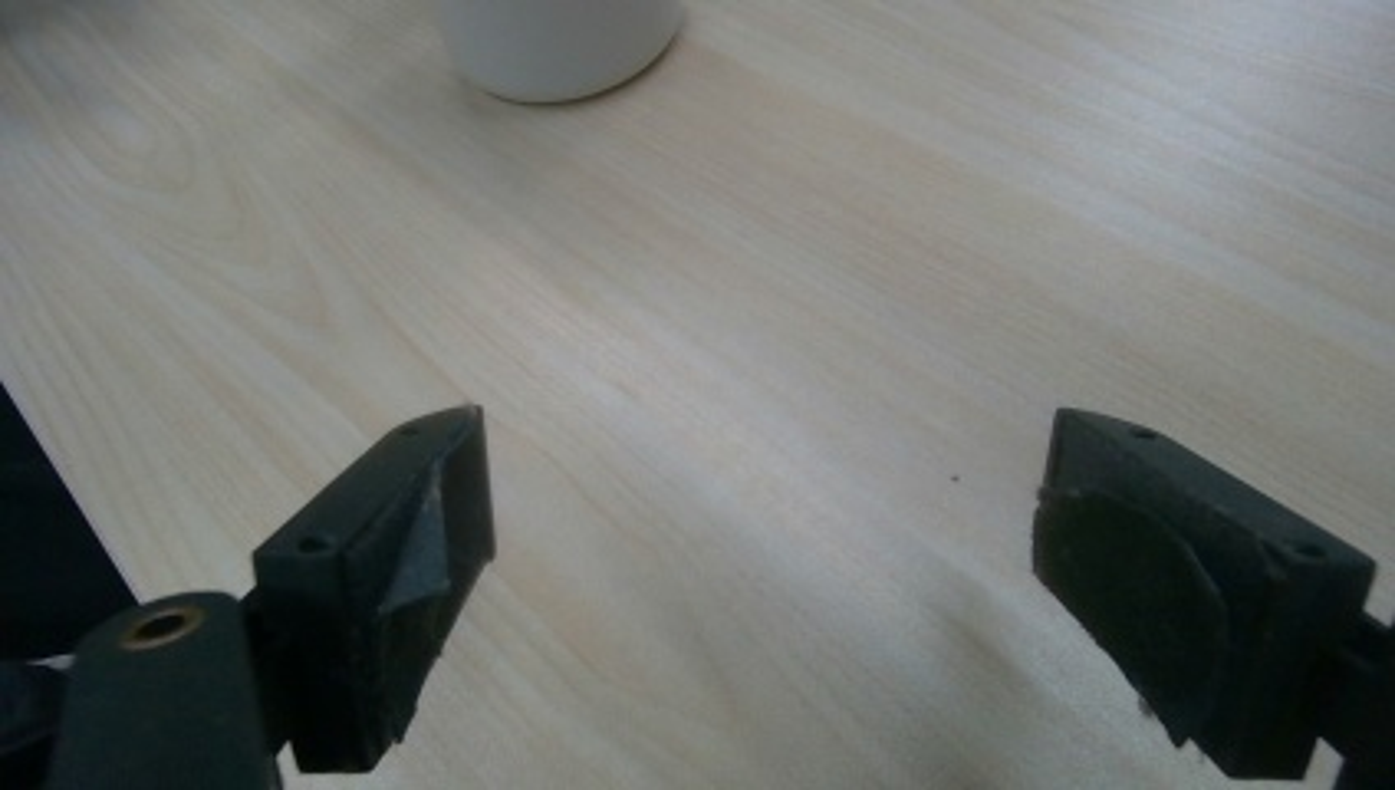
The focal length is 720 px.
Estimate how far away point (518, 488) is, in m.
0.144
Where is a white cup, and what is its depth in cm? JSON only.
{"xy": [544, 51], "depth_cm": 18.9}
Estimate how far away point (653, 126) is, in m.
0.191
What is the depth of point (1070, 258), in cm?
15.4
